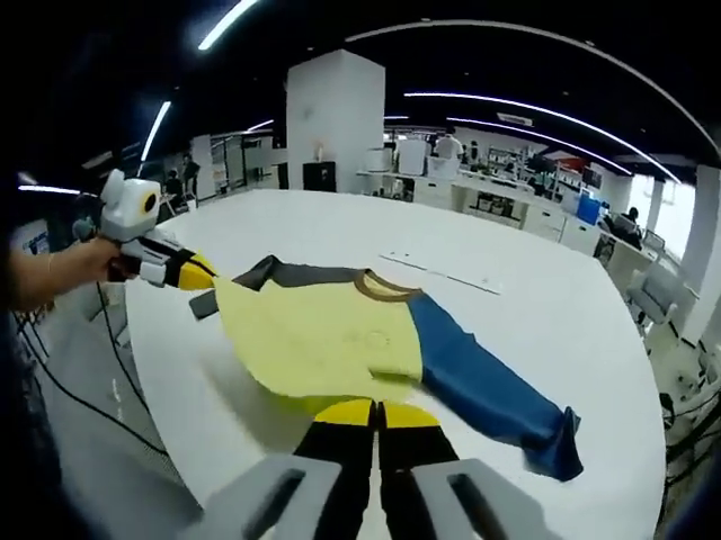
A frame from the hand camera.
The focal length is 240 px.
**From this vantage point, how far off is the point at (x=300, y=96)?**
Looks like 2.176 metres.

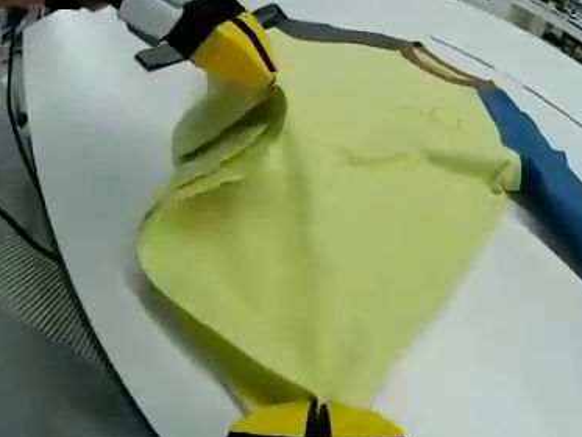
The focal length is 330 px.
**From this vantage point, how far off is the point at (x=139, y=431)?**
Looks like 0.125 metres.

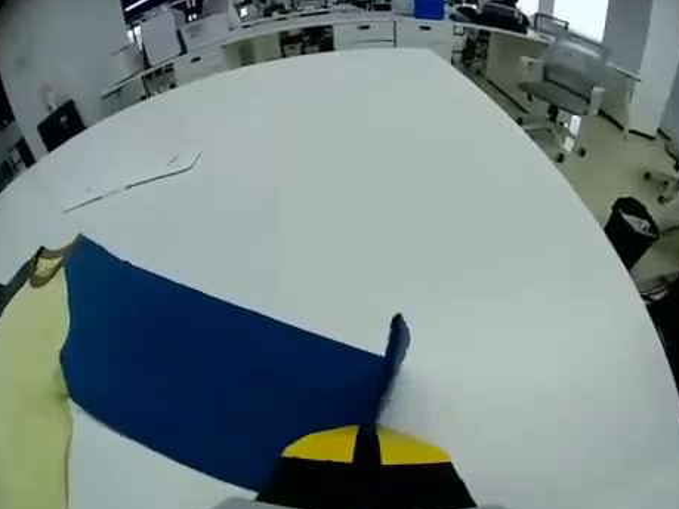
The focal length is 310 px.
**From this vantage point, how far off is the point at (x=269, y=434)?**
Looks like 0.147 metres.

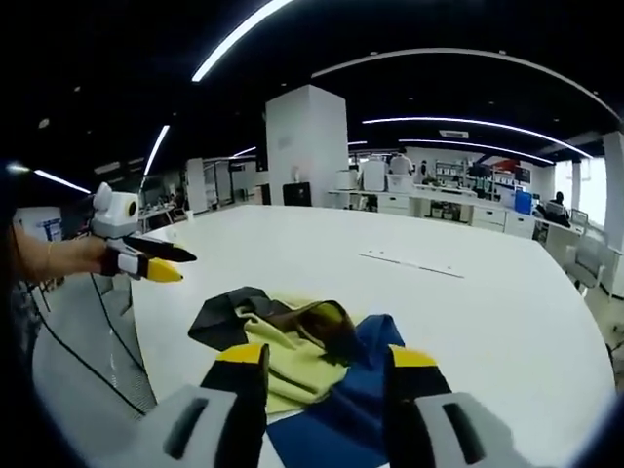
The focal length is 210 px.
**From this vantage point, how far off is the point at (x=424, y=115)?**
Looks like 3.424 metres.

